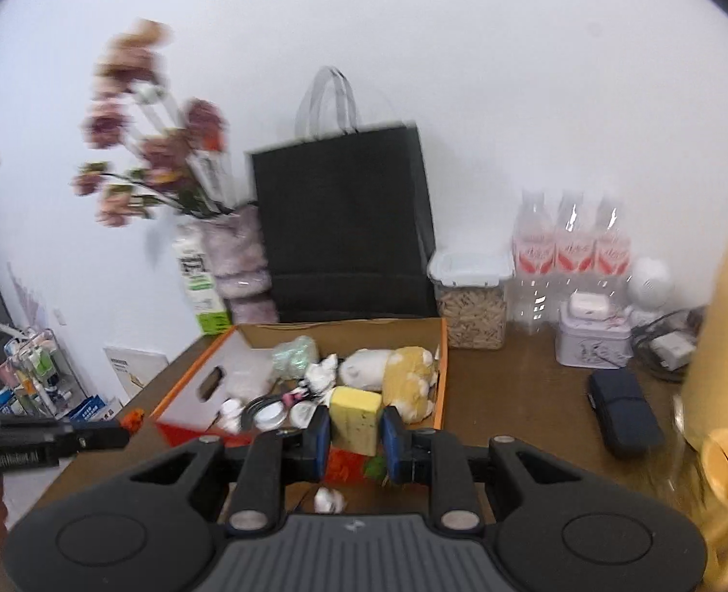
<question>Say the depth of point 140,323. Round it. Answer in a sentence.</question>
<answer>The depth is 96 cm.</answer>
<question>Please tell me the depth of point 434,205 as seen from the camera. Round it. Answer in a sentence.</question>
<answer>Its depth is about 54 cm.</answer>
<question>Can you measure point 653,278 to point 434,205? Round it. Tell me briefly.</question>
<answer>Looks like 36 cm.</answer>
